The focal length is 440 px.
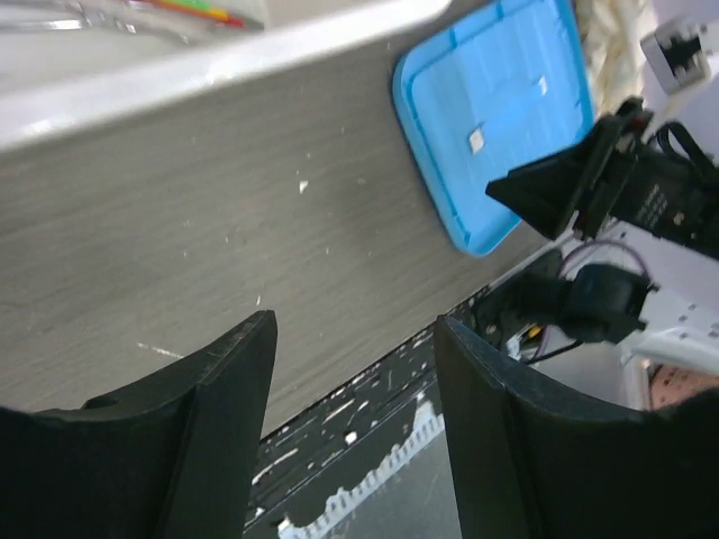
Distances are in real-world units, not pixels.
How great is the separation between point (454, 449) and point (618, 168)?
0.895 ft

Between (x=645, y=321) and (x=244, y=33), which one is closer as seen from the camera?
(x=244, y=33)

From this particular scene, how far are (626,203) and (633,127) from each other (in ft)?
0.18

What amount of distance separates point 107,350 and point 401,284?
277 millimetres

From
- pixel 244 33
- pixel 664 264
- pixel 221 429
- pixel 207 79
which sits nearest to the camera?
pixel 221 429

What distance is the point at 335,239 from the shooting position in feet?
1.35

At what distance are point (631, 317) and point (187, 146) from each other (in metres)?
0.46

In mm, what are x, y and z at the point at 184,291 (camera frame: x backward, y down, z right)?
(-335, 15, -133)

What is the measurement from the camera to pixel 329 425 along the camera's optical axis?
425mm

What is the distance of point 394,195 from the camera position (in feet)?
1.48

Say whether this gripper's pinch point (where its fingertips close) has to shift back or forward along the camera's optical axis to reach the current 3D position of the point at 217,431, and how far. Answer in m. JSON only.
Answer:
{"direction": "back", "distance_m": 0.060}

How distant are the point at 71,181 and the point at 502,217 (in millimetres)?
451

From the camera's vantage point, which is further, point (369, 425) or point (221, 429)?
point (369, 425)

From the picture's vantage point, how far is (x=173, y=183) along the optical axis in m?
0.32

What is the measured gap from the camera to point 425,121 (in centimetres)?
45.7

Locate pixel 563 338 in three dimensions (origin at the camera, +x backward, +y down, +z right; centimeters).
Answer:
(-65.0, 9.9, 30.2)

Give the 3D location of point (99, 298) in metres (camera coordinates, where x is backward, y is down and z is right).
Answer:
(-0.301, 0.018, -0.180)

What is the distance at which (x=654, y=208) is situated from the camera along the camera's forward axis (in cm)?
31.0

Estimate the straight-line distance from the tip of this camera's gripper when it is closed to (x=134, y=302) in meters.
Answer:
0.23

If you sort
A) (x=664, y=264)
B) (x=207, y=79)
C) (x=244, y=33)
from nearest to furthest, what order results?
(x=207, y=79) < (x=244, y=33) < (x=664, y=264)

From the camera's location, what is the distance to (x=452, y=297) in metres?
0.52

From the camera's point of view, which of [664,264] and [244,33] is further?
[664,264]

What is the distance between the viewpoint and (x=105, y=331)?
0.30 metres

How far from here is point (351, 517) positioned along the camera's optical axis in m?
0.45

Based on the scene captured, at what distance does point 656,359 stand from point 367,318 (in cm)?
32.1

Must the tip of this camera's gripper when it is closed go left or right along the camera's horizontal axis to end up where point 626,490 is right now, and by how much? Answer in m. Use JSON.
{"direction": "right", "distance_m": 0.032}

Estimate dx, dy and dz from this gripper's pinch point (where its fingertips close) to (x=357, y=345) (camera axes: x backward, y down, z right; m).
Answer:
(-0.289, 0.056, 0.000)
